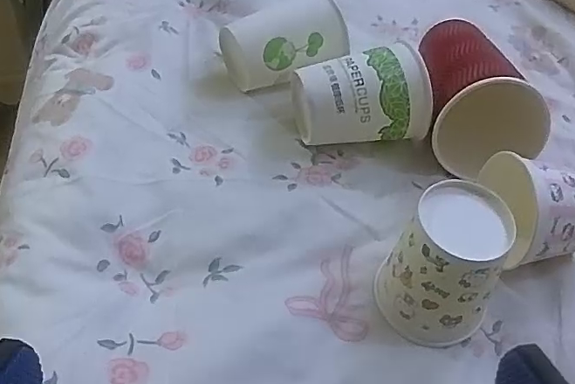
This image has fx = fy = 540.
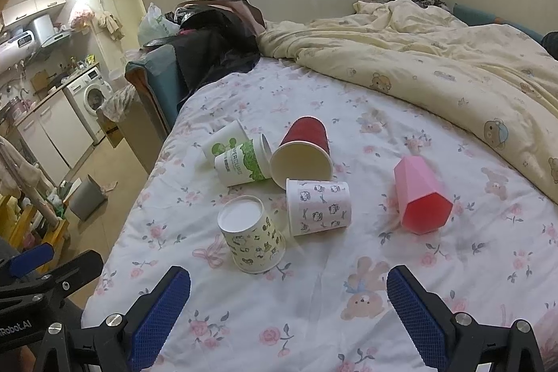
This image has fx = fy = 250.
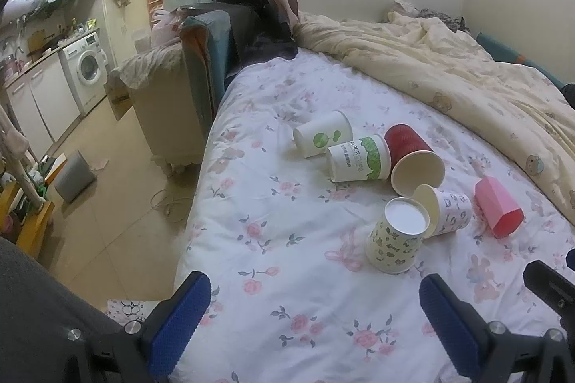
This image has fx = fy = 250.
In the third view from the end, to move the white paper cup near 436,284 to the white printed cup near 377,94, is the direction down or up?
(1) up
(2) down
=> (1) up
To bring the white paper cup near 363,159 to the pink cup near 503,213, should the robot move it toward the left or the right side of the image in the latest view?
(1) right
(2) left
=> (1) right
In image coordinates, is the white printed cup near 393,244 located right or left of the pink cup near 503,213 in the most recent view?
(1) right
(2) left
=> (2) left
